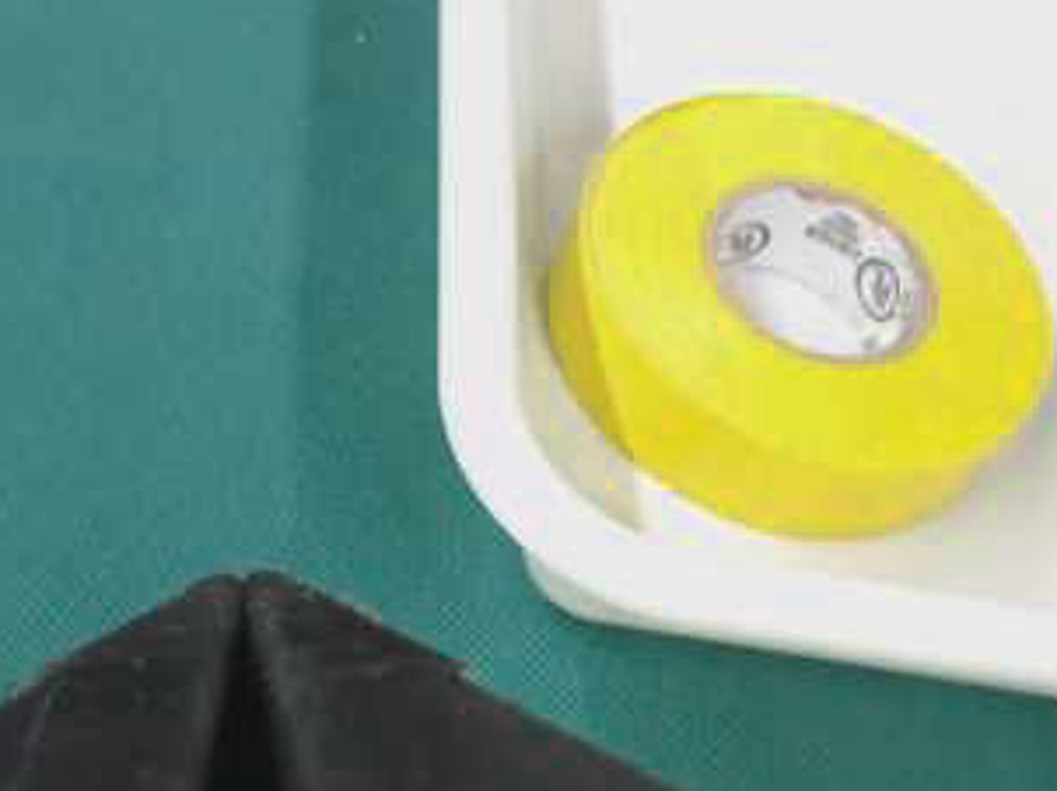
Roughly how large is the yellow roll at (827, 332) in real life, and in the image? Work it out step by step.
Actual span ~ 7.0 cm
Opposite edges: (583, 211), (1018, 428)
Apparent span = sqrt((1018 - 583)**2 + (428 - 211)**2) = 486 px
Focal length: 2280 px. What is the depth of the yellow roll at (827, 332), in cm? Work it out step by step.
Depth = focal length * actual span / apparent span = 2280 * 7.0 / 486 = 32.8 cm
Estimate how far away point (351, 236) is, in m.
0.36
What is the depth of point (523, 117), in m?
0.35
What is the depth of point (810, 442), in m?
0.32
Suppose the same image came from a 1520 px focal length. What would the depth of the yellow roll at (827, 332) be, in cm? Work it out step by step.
Depth = focal length * actual span / apparent span = 1520 * 7.0 / 486 = 21.9 cm
